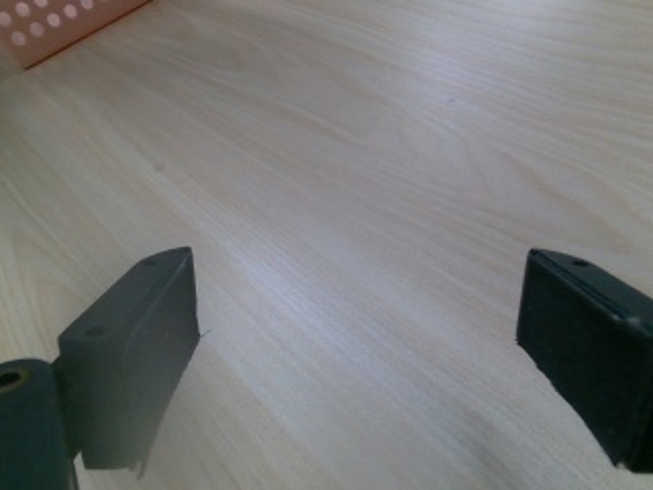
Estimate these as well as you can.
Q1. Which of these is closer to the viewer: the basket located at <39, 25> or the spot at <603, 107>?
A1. That would be the spot at <603, 107>.

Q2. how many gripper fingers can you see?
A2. there are two gripper fingers in view.

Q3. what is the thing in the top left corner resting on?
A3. a light wooden surface

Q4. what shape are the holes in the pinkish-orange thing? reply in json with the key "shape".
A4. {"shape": "round"}

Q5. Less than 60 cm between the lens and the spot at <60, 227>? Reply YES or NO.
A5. YES.

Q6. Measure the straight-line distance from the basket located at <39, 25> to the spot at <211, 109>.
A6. I'd say 19.3 cm.

